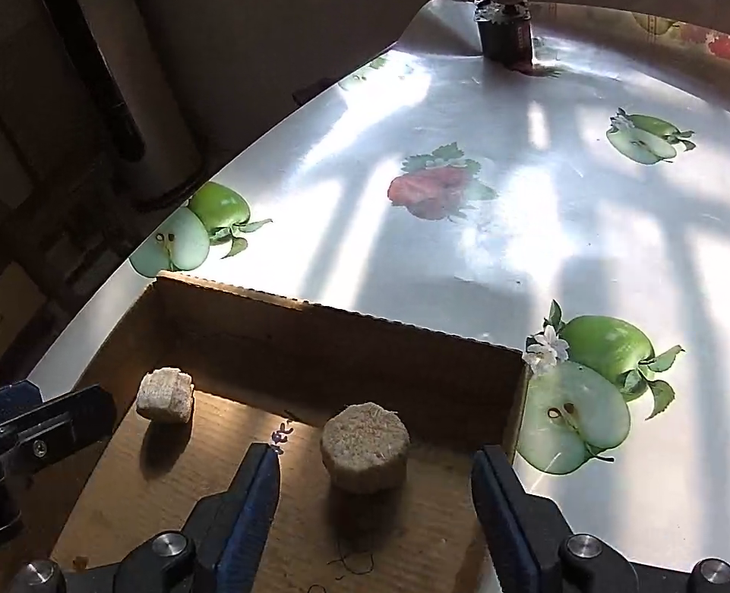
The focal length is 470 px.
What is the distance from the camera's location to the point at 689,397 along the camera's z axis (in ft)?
0.58

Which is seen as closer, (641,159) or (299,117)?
(641,159)

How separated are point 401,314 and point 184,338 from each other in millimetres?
123

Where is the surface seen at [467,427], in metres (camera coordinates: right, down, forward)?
(0.044, 0.056, 0.192)

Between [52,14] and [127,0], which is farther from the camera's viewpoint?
[127,0]

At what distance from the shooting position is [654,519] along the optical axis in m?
0.15

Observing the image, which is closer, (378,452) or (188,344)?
(378,452)

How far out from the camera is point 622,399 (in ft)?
0.61

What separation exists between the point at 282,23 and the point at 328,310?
4.808ft

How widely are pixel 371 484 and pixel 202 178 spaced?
1944 millimetres

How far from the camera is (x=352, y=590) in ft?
0.51

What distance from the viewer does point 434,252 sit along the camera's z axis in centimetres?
27.1

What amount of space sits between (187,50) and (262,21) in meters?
0.44

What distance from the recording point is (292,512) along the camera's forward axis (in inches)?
7.08

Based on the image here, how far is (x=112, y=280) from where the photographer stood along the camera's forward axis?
27.1 cm

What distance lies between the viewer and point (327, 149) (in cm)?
36.7

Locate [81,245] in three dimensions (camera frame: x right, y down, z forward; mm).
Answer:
(-1043, -206, 1489)

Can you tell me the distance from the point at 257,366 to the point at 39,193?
4.737 ft

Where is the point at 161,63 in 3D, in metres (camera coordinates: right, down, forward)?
(-0.852, -0.996, 1.657)

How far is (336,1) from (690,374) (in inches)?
54.13

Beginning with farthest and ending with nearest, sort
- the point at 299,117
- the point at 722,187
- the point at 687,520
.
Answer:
the point at 299,117 > the point at 722,187 > the point at 687,520

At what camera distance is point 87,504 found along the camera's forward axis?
19.7 centimetres

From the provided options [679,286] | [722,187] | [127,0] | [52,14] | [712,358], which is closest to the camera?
[712,358]
